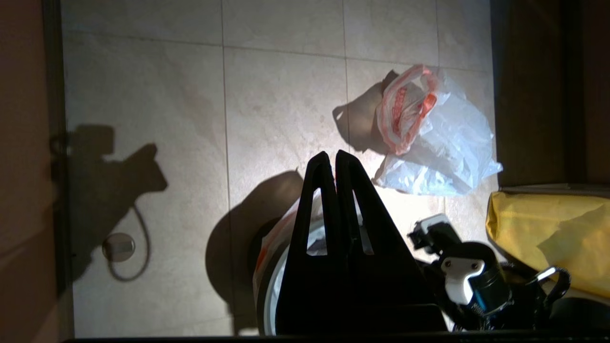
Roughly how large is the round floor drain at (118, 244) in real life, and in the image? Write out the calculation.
Actual size ≈ 6.0 cm
Opposite edges: (118, 233), (118, 261)
Size in pixels = 261 - 233 = 28 px
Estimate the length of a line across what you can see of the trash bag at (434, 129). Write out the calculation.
Actual size ≈ 27.6 cm
Opposite edges: (379, 127), (491, 133)
Size in pixels = sqrt((491 - 379)^2 + (133 - 127)^2) = 112 px
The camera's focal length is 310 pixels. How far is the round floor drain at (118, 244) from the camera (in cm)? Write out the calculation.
Depth = focal length * actual size / size in pixels = 310 * 6.0 / 28 = 66.4 cm
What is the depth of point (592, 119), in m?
0.99
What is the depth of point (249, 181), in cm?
73.0
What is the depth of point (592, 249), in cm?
71.6
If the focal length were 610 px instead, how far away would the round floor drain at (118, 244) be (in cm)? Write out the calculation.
Depth = focal length * actual size / size in pixels = 610 * 6.0 / 28 = 130.7 cm
